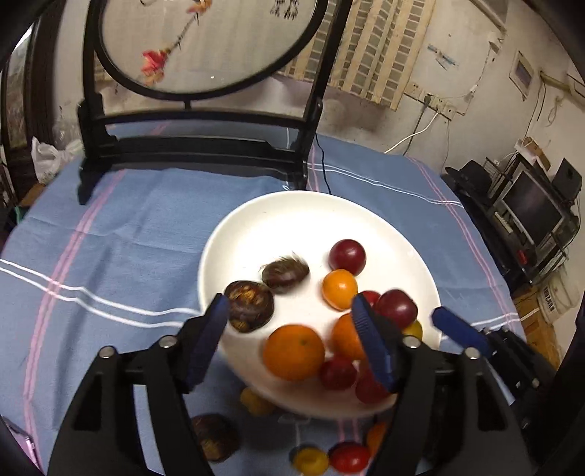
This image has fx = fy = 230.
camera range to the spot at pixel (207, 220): 263 millimetres
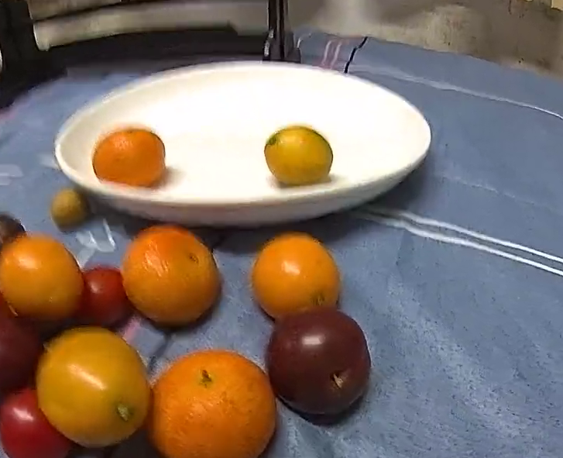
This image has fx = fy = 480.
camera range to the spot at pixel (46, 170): 333 millimetres
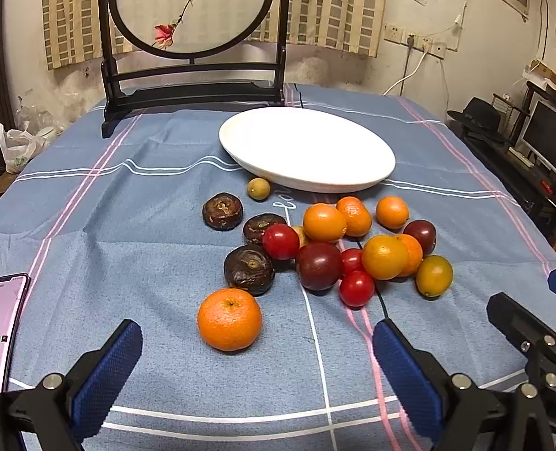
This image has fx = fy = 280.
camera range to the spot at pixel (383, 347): 98 millimetres
